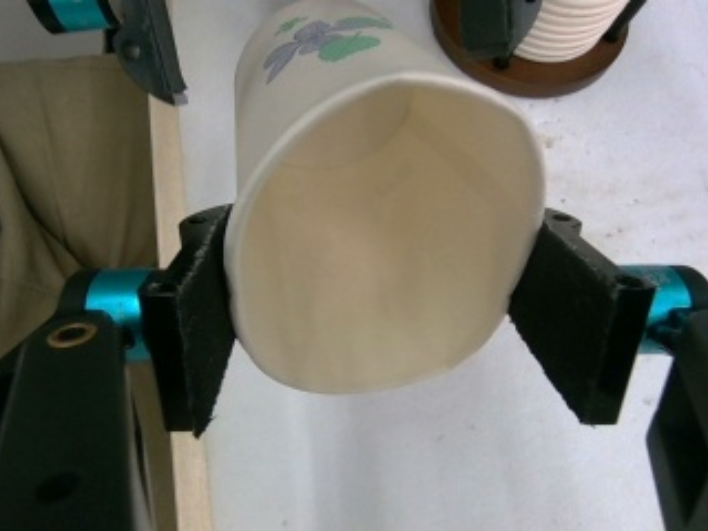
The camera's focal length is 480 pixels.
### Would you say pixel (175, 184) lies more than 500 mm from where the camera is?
nope

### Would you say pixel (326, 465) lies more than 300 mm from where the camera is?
nope

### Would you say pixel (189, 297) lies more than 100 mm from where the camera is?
nope

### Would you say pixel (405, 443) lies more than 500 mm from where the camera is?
nope

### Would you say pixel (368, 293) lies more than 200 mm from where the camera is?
nope

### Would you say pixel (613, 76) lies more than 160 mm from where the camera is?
yep

